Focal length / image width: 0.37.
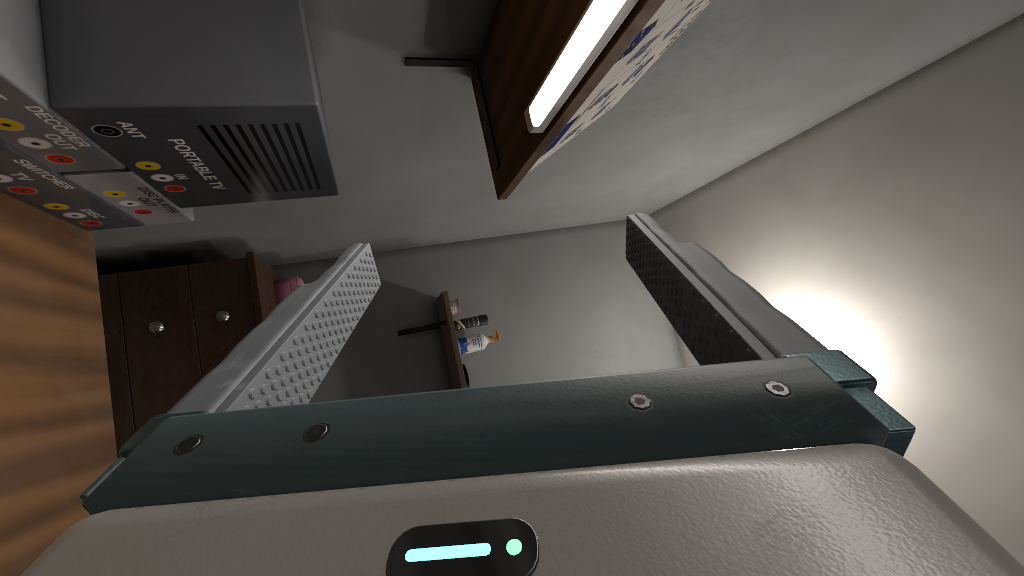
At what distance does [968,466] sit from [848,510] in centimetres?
175.2

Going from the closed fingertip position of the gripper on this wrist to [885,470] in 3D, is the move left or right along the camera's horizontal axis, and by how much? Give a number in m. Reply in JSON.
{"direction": "right", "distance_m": 0.057}

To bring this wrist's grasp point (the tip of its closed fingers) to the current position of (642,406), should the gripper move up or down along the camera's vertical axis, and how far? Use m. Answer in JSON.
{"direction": "down", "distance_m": 0.040}

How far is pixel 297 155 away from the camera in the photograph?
44.8cm

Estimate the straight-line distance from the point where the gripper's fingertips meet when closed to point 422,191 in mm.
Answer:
1073

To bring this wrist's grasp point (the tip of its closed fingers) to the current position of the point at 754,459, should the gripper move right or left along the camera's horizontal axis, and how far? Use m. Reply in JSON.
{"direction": "right", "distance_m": 0.042}

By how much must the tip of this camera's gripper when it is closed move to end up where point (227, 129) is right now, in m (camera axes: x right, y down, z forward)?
(-0.260, -0.129, 0.171)

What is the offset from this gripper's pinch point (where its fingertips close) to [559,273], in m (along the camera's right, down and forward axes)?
(0.246, -0.054, 1.831)

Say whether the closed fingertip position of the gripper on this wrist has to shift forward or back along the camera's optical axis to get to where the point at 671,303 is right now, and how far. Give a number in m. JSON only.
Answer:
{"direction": "back", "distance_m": 0.058}

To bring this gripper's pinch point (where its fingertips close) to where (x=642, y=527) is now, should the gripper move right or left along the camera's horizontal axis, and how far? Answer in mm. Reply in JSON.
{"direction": "right", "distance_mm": 23}

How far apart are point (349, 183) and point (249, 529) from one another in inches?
43.81

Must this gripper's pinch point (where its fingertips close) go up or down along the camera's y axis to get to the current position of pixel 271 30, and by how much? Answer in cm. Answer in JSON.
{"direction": "up", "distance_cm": 21.6}

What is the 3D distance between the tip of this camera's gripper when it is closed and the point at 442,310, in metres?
1.52

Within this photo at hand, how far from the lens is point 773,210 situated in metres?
1.57

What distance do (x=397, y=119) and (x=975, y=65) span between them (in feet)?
4.70

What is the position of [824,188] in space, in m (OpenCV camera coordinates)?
(1.074, -0.342, 1.387)

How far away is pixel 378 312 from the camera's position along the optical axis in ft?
5.69

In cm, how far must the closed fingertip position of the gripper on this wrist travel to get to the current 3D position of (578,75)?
28.7

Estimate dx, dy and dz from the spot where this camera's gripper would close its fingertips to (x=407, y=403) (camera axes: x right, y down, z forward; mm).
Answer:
(-14, 41, -130)

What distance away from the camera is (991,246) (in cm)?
104.4
